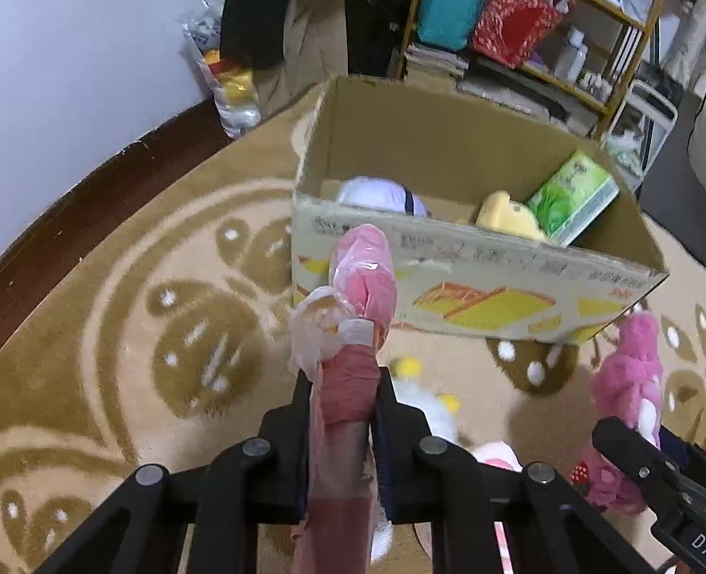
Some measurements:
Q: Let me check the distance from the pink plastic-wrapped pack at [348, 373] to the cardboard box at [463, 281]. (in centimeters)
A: 10.6 centimeters
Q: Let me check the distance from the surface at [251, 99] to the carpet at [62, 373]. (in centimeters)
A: 101.6 centimeters
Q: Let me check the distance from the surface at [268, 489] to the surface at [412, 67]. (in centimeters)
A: 114.8 centimeters
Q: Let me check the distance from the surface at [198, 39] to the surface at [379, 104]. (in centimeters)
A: 89.1 centimeters
